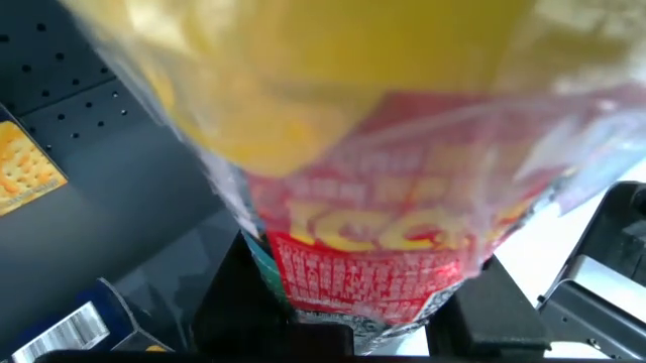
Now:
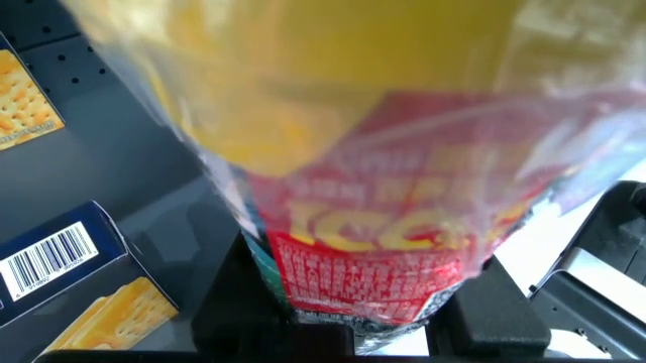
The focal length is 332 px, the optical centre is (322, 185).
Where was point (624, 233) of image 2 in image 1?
[628, 237]
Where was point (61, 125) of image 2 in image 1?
[64, 181]
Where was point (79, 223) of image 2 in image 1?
[89, 304]
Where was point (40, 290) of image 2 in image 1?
out of view
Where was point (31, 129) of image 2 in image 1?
[36, 189]
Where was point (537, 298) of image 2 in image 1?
[546, 309]
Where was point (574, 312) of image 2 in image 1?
[586, 322]
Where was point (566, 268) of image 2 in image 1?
[573, 277]
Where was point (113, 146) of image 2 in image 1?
[116, 199]
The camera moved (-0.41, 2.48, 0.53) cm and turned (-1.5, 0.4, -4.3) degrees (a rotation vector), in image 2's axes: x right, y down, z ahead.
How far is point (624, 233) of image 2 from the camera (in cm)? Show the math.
Match in image 1: (628, 237)
Lens distortion: small
Corrected for the turn = (628, 237) rotated by (1.5, -0.4, 4.3) degrees = (618, 250)
Parallax in y = 250 - 233 = 17 px
Pixels from centre = 250 - 185 = 65 px
Depth = (focal length · move down - pixels from centre · move ahead) / parallax = (332 · 2.48 - 65 · 0.53) / 17 = (823.36 - 34.45) / 17 = 788.91 / 17 = 46.4 cm
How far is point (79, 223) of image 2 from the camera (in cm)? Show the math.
Match in image 1: (89, 304)
Lens distortion: small
Corrected for the turn = (89, 304) rotated by (1.5, -0.4, 4.3) degrees = (80, 277)
Parallax in y = 277 - 223 = 54 px
Pixels from centre = 277 - 185 = 92 px
Depth = (focal length · move down - pixels from centre · move ahead) / parallax = (332 · 2.48 - 92 · 0.53) / 54 = (823.36 - 48.76) / 54 = 774.6 / 54 = 14.3 cm
